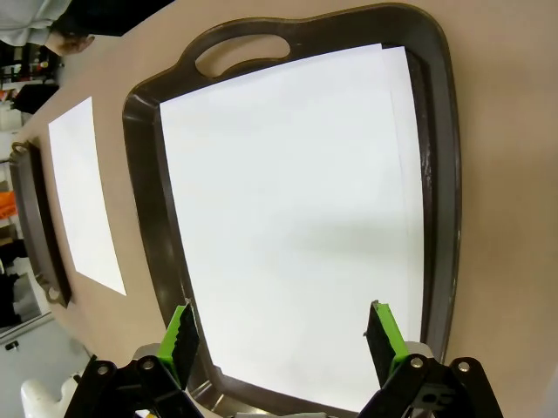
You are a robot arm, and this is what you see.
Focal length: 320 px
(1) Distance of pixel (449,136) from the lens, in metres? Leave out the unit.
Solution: 0.148
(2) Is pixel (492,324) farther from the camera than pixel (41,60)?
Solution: no
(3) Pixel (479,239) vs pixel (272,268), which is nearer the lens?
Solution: pixel (479,239)
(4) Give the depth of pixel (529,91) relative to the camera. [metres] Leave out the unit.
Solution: 0.131
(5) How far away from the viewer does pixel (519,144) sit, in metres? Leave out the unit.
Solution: 0.143
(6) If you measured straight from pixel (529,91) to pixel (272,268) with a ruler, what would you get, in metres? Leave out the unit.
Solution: 0.226
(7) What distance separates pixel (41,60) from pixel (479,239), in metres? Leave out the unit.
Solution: 3.369
